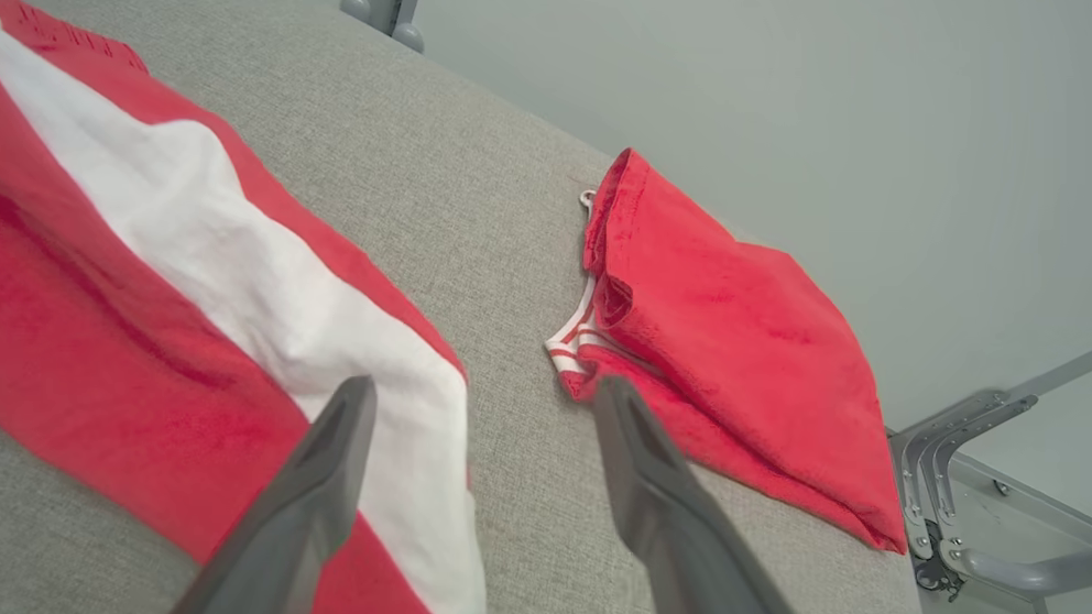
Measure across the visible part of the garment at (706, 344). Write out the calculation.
Actual span ≈ 21.1 cm
Endpoints: (582, 260), (890, 468)
Span in pixels = sqrt((890 - 582)^2 + (468 - 260)^2) = 372 px
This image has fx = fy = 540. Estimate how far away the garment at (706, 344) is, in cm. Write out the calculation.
Distance from the camera = focal length * actual span / span in pixels = 540 * 21.1 / 372 = 30.6 cm
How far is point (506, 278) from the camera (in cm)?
27.7
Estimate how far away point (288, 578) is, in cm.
6.6
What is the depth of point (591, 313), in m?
0.28
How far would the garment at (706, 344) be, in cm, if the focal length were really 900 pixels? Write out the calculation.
Distance from the camera = focal length * actual span / span in pixels = 900 * 21.1 / 372 = 51.0 cm
